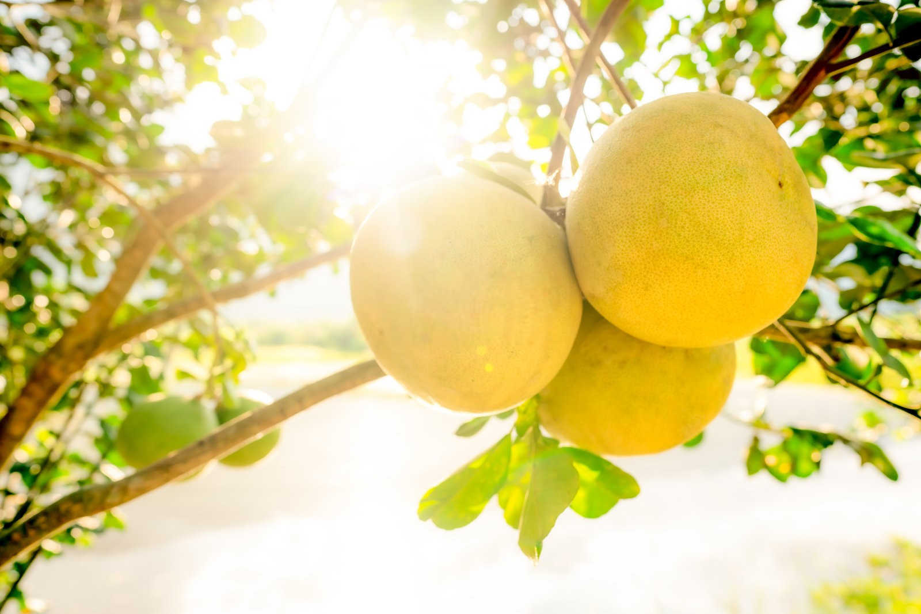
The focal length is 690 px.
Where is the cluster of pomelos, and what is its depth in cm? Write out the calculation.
Position in the image: (619, 251)
Opposite edges: (368, 343), (814, 214)
Apparent size = sqrt((814 - 368)**2 + (343 - 214)**2) = 464 px
Physical size ~ 28.7 cm
Depth = focal length * physical size / apparent size = 690 * 28.7 / 464 = 42.7 cm
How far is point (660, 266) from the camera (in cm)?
40.6
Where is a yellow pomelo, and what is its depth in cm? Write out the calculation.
Position in the image: (692, 222)
Opposite edges: (679, 345), (704, 93)
Apparent size = sqrt((704 - 679)**2 + (345 - 93)**2) = 253 px
Physical size ~ 14.9 cm
Depth = focal length * physical size / apparent size = 690 * 14.9 / 253 = 40.6 cm
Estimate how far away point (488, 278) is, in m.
0.426
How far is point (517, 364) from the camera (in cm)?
43.5
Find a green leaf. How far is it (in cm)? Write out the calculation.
Position in the image: (545, 498)
Opposite edges: (526, 555), (562, 452)
Apparent size = sqrt((562 - 526)**2 + (555 - 452)**2) = 109 px
Physical size ~ 7.3 cm
Depth = focal length * physical size / apparent size = 690 * 7.3 / 109 = 46.2 cm
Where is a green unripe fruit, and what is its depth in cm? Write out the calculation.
Position in the image: (162, 429)
Opposite edges: (115, 447), (211, 411)
Apparent size = sqrt((211 - 115)**2 + (447 - 411)**2) = 103 px
Physical size ~ 14.1 cm
Depth = focal length * physical size / apparent size = 690 * 14.1 / 103 = 94.5 cm
